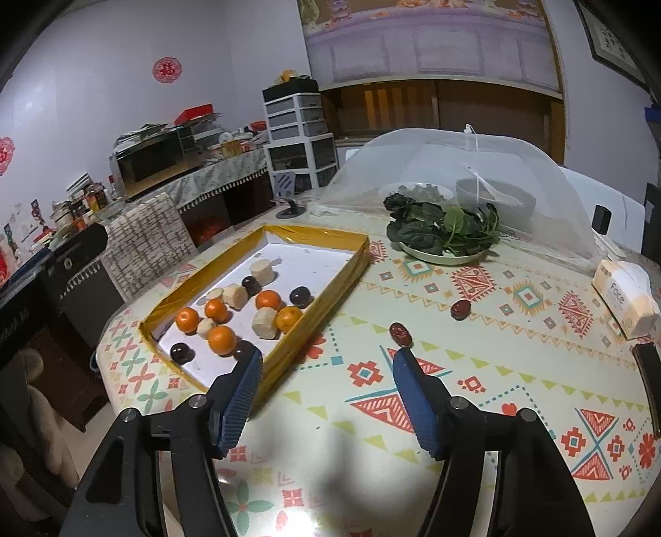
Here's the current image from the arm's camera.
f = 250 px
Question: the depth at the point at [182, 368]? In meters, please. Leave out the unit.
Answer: 0.273

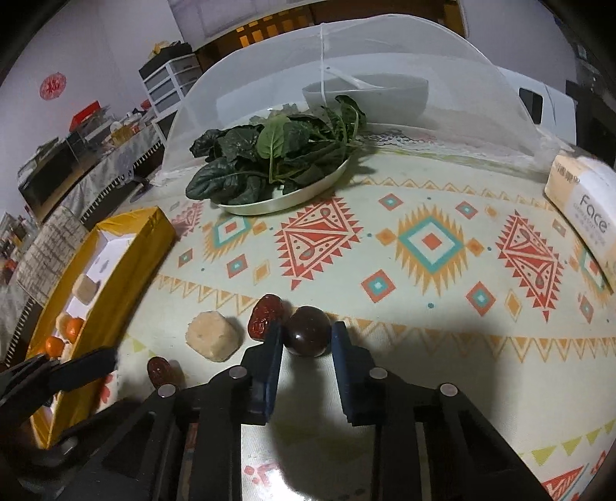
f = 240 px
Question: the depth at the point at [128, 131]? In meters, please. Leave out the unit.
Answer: 1.026

